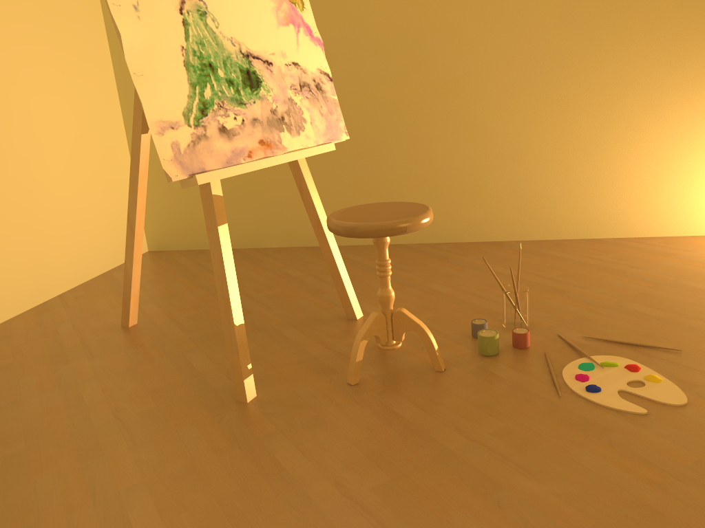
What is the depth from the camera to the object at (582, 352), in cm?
210.1
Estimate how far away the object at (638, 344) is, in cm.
212.0
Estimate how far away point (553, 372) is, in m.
1.967
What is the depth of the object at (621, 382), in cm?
187.3
